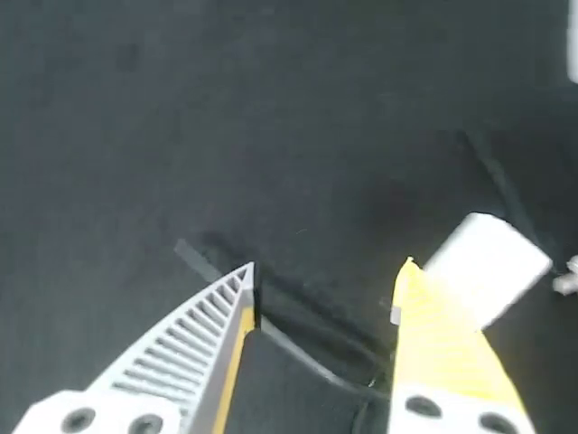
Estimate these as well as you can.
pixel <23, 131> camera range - 0.204 m
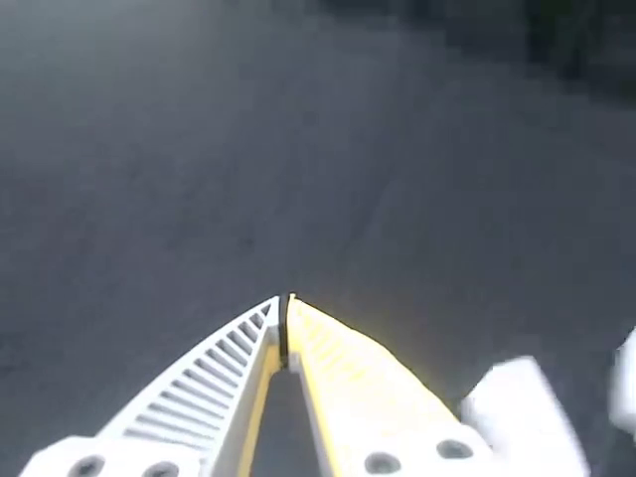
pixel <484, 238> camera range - 0.283 m
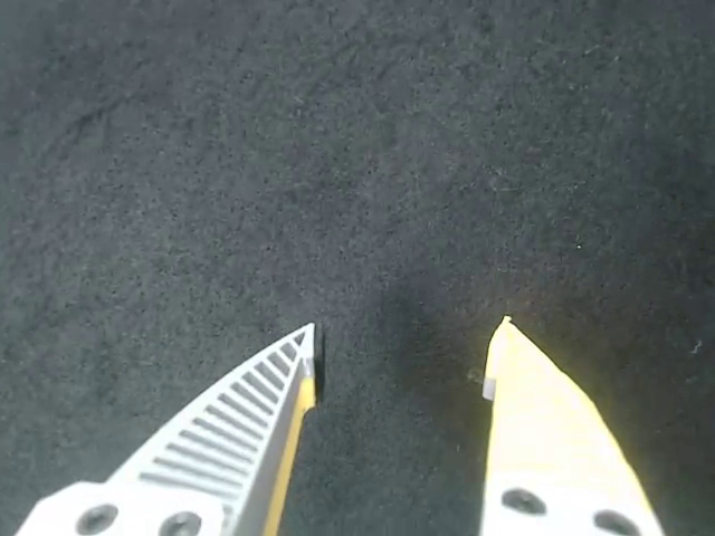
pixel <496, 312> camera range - 0.159 m
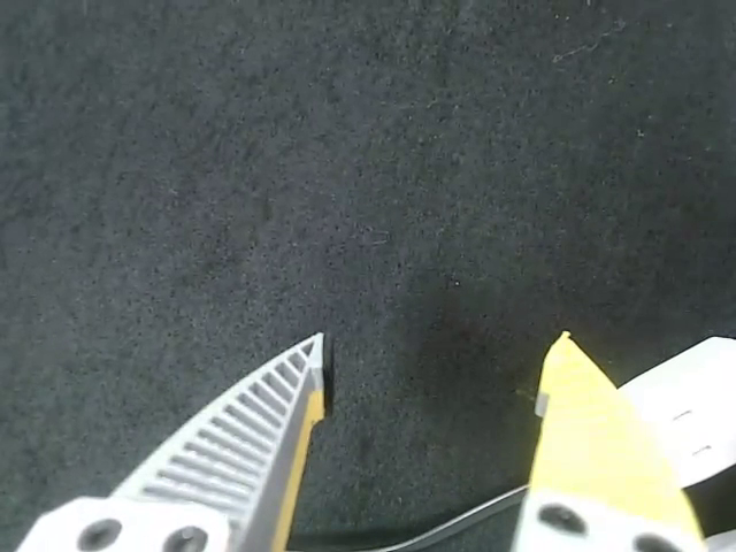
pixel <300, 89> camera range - 0.172 m
